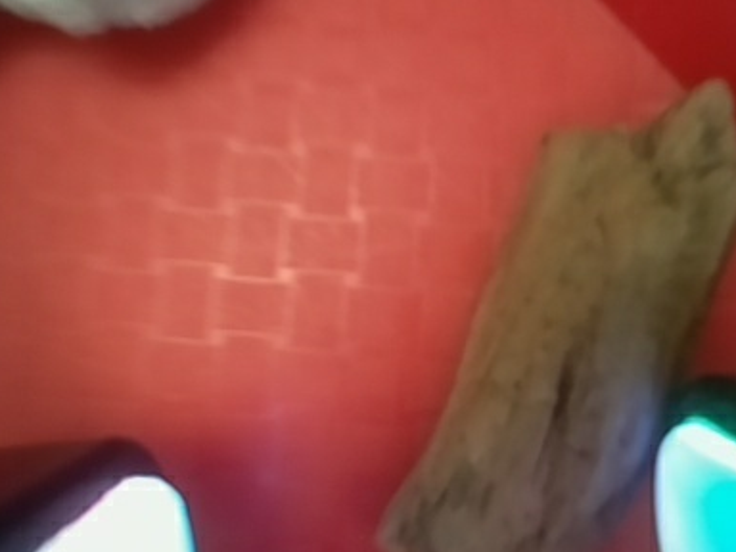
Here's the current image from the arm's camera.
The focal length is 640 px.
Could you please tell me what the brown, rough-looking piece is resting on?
It is resting on a red surface with a woven pattern.
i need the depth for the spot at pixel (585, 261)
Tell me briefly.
Measured from the camera, the spot at pixel (585, 261) is 6.2 cm away.
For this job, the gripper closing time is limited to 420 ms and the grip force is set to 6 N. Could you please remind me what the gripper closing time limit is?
420 ms
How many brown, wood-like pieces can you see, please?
Just one.
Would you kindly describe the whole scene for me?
A rough, brown piece that looks like wood or bark lies on the right side of a red surface with a faint woven pattern. Dark gripper fingertips with bright white and cyan areas show at the lower left and lower right, and part of a whitish object is visible at the top left. The picture is rather blurry.
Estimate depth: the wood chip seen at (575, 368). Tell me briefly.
The depth of the wood chip seen at (575, 368) is 6.0 cm.
